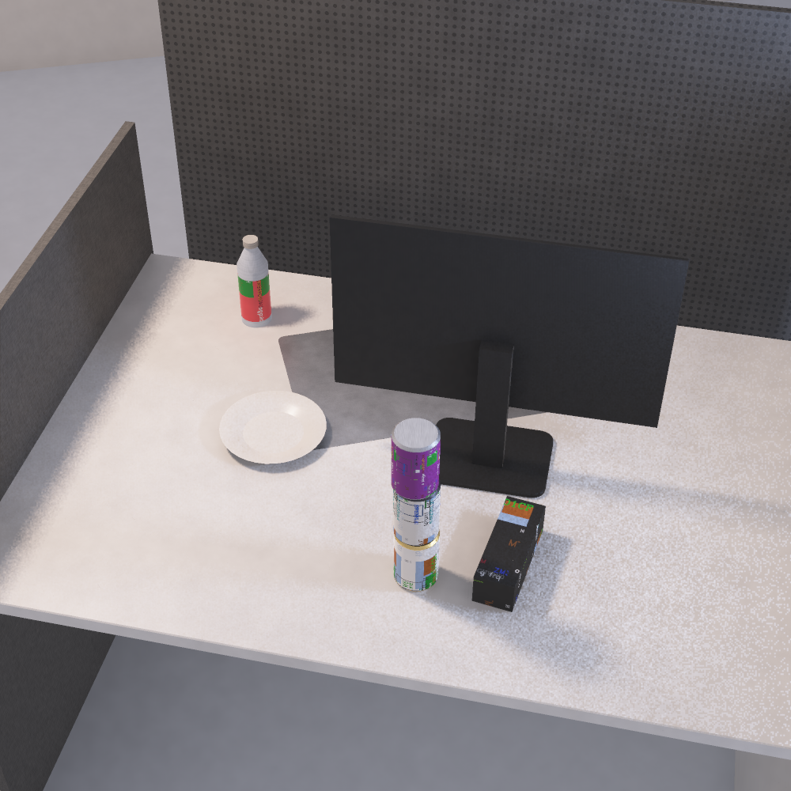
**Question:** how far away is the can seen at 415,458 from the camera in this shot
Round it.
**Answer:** Approximately 1.9m.

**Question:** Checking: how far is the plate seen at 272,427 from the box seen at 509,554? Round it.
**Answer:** Approximately 0.6m.

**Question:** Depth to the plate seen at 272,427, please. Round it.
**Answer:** Approximately 2.4m.

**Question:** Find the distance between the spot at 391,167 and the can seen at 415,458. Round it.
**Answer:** Approximately 1.1m.

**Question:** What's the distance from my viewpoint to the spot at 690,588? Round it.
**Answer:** Approximately 2.2m.

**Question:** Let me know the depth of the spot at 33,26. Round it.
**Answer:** Approximately 4.9m.

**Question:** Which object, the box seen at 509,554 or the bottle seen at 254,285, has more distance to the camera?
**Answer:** The bottle.

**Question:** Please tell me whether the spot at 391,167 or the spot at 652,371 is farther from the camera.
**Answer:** The spot at 391,167.

